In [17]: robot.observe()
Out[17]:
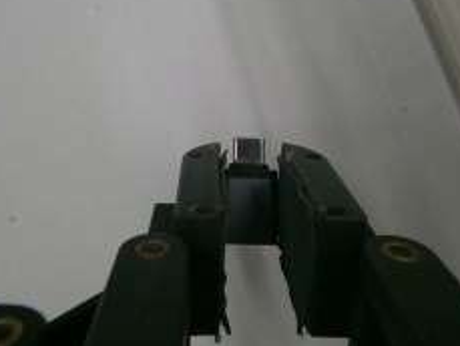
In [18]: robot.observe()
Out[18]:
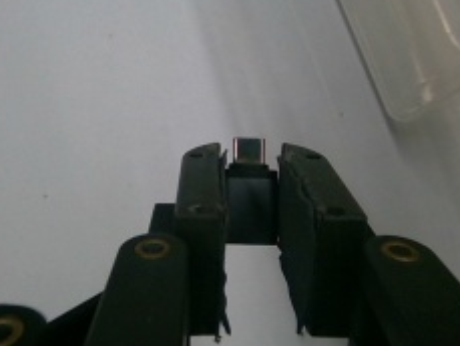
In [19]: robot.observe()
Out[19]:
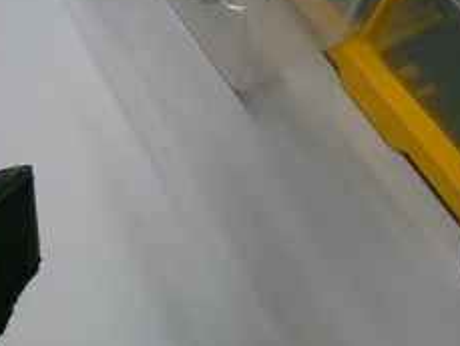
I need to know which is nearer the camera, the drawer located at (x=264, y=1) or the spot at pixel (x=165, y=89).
drawer located at (x=264, y=1)

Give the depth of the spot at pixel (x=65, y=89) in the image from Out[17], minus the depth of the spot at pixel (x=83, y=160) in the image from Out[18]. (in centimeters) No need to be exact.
-4

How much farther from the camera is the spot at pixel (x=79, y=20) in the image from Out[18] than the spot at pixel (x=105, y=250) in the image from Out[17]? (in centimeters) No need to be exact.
5

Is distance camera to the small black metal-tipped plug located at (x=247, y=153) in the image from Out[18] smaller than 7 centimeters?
no

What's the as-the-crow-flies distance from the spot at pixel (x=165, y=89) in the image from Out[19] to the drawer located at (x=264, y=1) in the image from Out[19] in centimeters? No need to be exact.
10

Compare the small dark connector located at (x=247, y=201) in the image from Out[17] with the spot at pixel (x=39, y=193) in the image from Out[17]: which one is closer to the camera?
small dark connector located at (x=247, y=201) in the image from Out[17]

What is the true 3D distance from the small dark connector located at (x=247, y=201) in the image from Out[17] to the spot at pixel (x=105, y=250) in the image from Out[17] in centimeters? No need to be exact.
6

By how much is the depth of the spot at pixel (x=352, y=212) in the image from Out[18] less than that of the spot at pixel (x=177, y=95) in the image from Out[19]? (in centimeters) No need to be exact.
18

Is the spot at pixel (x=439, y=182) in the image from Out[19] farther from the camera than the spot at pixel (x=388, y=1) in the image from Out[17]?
yes

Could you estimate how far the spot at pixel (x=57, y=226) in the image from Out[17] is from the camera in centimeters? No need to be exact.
13

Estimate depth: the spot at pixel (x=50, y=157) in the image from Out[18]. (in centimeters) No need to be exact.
17

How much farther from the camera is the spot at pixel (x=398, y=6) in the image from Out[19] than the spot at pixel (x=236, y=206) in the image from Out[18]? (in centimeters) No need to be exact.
14

